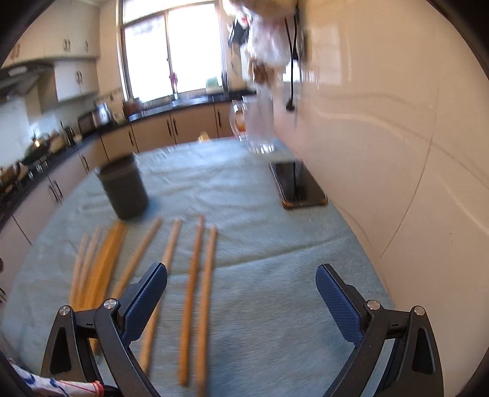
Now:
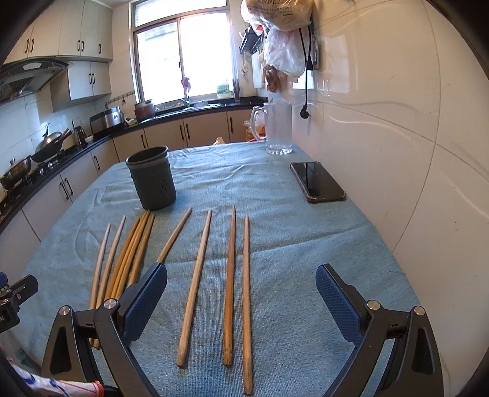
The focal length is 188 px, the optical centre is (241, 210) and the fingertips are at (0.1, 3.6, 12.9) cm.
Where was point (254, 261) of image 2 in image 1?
[216, 279]
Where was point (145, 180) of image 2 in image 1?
[116, 191]
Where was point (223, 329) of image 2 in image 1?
[180, 350]
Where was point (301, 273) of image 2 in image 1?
[264, 294]
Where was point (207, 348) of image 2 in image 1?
[165, 366]
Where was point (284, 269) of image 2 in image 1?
[246, 290]
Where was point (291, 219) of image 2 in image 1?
[263, 229]
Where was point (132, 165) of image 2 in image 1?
[103, 177]
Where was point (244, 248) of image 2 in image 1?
[207, 263]
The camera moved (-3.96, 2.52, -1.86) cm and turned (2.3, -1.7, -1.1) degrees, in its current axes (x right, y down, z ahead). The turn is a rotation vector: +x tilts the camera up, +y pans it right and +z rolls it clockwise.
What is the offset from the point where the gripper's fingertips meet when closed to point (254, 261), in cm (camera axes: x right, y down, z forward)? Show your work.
In image 1: (216, 279)
Lens distortion: small
With the camera's turn undone = (216, 279) rotated by (-2.3, 1.7, 1.1) degrees = (220, 287)
Shift in x = 220 - 254 = -34 px
Pixels from centre = 220 - 241 = -21 px
Depth = (focal length * move right - pixels from centre * move ahead) / shift = (188 * (-3.96) - (-21) * (-1.86)) / (-34) = (-744.48 - 39.06) / (-34) = -783.54 / (-34) = 23.0 cm
Right of the camera ≈ 1.7 cm
Down from the camera ≈ 6.4 cm
Offset = (right, down, depth) - fingertips = (1.7, 6.4, 23.0) - (0.1, 3.6, 12.9) = (1.6, 2.8, 10.1) cm
Between the fingers? no
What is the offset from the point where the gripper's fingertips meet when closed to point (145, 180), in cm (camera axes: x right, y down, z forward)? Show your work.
In image 1: (116, 191)
Lens distortion: too large to triangulate
Estimated depth ≈ 28.9 cm
Right of the camera ≈ -16.4 cm
Down from the camera ≈ -5.2 cm
Offset = (right, down, depth) - fingertips = (-16.4, -5.2, 28.9) - (0.1, 3.6, 12.9) = (-16.5, -8.8, 16.0) cm
Between the fingers? no
